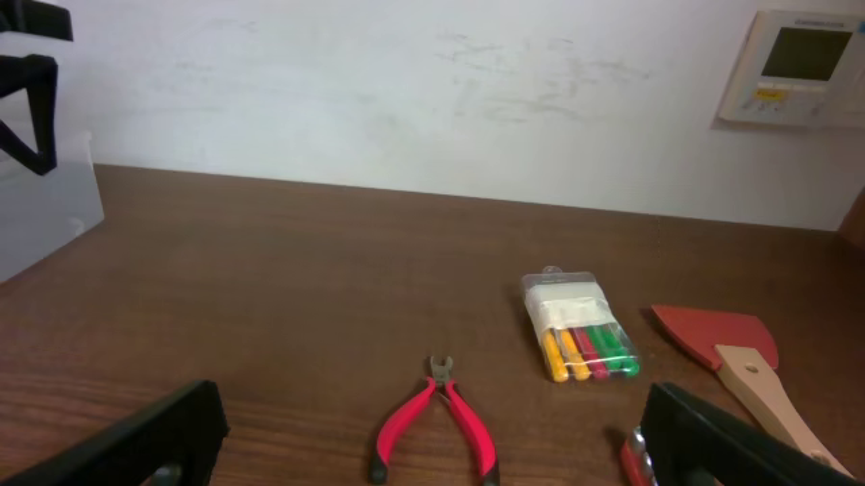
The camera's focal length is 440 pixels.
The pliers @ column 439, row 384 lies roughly 22.5 cm from the fingertips.
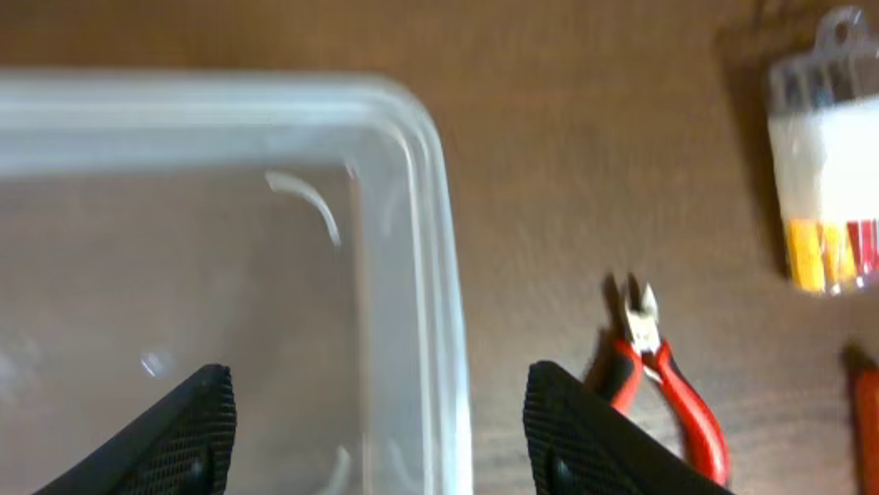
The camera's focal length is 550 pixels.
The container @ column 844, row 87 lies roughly 26.2 cm from the fingertips.
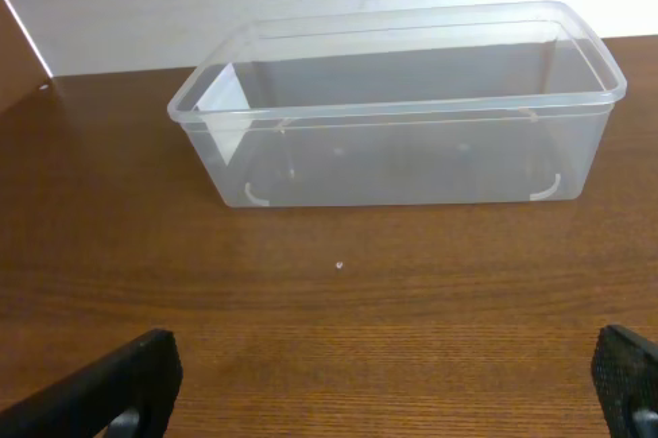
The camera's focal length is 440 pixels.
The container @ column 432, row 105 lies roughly 22.0 cm from the fingertips.
